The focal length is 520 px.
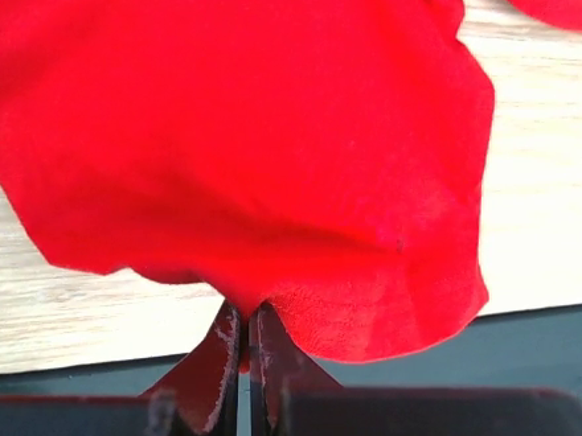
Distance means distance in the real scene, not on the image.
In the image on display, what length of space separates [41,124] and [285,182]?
0.080m

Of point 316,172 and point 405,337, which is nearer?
point 316,172

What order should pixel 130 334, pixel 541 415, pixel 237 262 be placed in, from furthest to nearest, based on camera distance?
pixel 130 334 > pixel 237 262 > pixel 541 415

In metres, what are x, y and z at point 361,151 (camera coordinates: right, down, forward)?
(0.025, -0.023, 0.186)

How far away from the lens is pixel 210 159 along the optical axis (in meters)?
0.172

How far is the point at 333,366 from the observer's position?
0.227 m

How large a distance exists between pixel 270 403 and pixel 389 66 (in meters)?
0.140

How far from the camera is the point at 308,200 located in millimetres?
186

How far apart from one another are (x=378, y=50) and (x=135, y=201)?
0.315 feet

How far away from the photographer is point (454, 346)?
0.250 meters

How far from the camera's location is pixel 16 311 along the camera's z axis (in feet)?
0.578

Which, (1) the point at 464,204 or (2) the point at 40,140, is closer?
(2) the point at 40,140

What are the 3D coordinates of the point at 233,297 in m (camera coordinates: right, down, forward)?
(-0.017, 0.023, 0.150)

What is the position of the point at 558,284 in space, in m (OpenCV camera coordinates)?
(0.132, 0.033, 0.261)

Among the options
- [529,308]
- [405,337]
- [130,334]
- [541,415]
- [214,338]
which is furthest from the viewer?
[529,308]

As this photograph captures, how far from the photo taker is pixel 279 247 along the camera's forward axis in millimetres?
183

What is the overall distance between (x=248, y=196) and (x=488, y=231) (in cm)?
11.7

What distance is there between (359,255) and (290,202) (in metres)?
0.034

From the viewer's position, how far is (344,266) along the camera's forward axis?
0.192m

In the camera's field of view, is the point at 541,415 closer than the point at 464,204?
Yes

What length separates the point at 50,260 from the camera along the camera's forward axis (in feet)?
0.555

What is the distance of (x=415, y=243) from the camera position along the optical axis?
0.204 m

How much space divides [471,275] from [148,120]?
0.142m
